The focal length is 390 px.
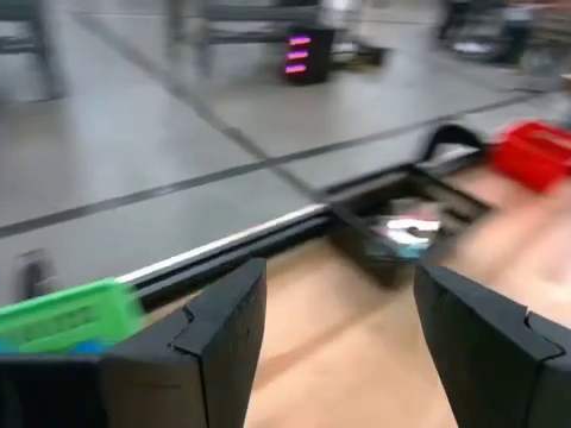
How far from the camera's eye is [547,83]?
13.534 feet

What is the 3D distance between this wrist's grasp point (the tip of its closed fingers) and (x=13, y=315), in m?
0.195

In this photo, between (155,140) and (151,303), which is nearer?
(151,303)

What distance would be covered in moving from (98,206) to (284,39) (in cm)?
270.6

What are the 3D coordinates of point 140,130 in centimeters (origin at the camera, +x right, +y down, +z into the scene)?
(-89.6, -52.2, 245.3)

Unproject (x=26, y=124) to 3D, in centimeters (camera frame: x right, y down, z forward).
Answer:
(-151.2, -52.6, 233.0)

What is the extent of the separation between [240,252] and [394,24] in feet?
19.220

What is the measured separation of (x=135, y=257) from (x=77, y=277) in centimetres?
20.7

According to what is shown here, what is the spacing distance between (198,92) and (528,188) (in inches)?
113.92

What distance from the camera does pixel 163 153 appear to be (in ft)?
7.374

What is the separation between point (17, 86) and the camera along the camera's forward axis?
8.653ft

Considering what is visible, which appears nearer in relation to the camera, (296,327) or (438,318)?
(438,318)

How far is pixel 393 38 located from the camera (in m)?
5.080

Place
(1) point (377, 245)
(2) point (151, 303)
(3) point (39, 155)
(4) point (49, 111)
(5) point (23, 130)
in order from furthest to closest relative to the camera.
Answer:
(4) point (49, 111) → (5) point (23, 130) → (3) point (39, 155) → (1) point (377, 245) → (2) point (151, 303)

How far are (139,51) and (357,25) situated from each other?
227.8cm

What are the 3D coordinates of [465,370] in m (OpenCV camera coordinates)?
(0.037, 0.032, 0.077)

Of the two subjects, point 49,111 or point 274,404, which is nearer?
point 274,404

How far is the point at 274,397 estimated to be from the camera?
24.9cm

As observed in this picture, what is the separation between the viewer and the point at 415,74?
415.4cm

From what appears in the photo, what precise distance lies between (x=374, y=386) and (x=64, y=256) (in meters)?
1.553

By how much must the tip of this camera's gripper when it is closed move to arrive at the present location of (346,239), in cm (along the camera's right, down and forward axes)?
(4.2, 0.4, 25.1)

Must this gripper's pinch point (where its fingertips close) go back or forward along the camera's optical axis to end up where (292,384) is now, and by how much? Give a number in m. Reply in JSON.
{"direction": "forward", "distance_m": 0.148}

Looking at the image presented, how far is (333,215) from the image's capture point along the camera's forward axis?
36.2 cm

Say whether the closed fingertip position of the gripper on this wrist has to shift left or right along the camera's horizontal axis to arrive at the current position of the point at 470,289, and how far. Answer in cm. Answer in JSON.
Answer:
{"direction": "right", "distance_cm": 2.4}

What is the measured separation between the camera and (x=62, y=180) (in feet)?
6.311

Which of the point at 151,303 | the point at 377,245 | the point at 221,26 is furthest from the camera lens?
the point at 221,26

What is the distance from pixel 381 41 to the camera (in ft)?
14.626
